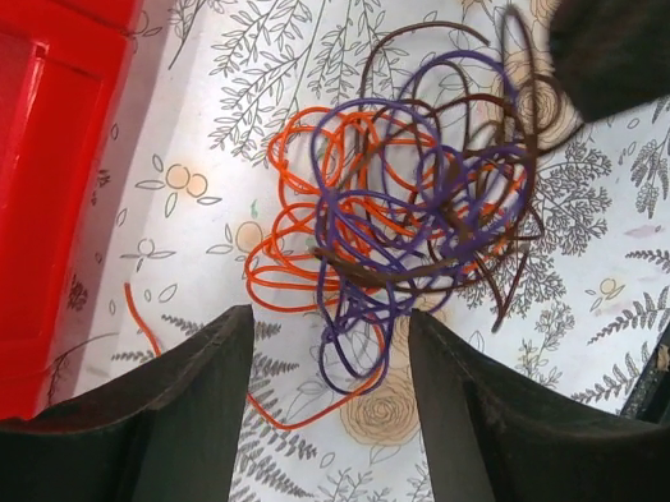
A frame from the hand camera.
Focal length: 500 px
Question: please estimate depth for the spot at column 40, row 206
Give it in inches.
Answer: 6.2

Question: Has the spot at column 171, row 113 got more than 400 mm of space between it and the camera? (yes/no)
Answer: No

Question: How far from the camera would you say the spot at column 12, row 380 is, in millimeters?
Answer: 168

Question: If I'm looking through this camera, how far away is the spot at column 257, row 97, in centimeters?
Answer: 19.5

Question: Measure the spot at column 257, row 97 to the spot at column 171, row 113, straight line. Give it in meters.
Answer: 0.033

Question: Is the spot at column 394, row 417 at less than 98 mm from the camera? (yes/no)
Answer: No

